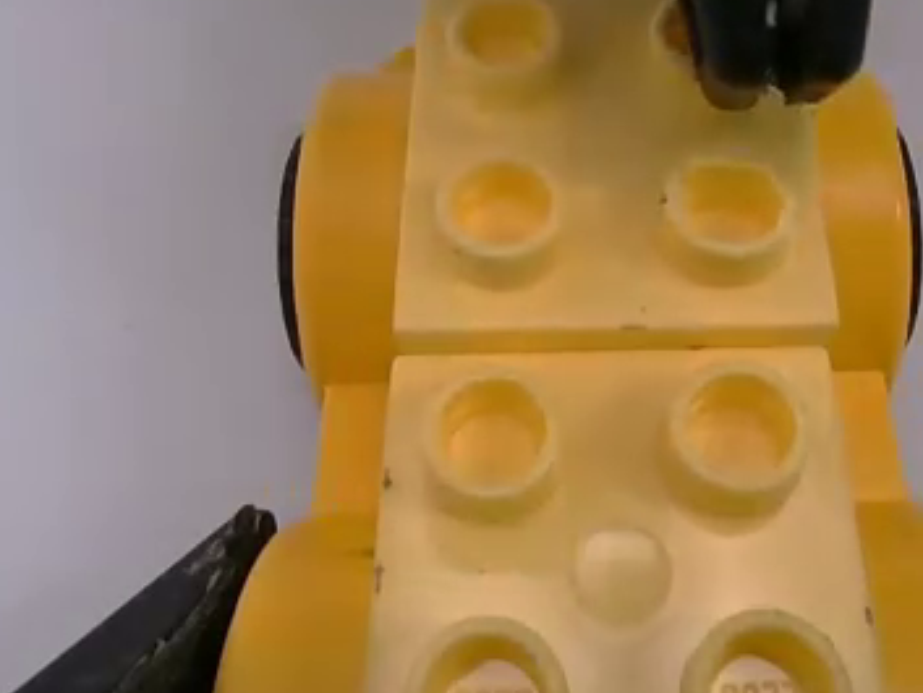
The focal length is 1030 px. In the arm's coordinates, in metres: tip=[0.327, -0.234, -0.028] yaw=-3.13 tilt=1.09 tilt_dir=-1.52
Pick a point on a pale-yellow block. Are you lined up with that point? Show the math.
Pale-yellow block: pixel (623, 626)
Spot straight below the gripper: (589, 568)
Gap right in the image ≈ 0.004 m
Gap up in the image ≈ -0.012 m
Image right, in the arm's axes = (cos(yaw), sin(yaw)) = (cos(-3.13), sin(-3.13)) = (-1.000, -0.012)
Image up, in the arm's axes = (-sin(yaw), cos(yaw)) = (0.012, -1.000)
Move = gap right · image right + gap up · image up = 0.004 · (-1.000, -0.012) + (-0.012) · (0.012, -1.000) = (-0.004, 0.012) m
New position = tip + move = (0.327, -0.234) + (-0.004, 0.012) = (0.323, -0.222) m
Distance to move = √((-0.004)² + 0.012²) = 0.013 m
Lined up (within 0.02 m)? 0.013 < 0.02, so yes
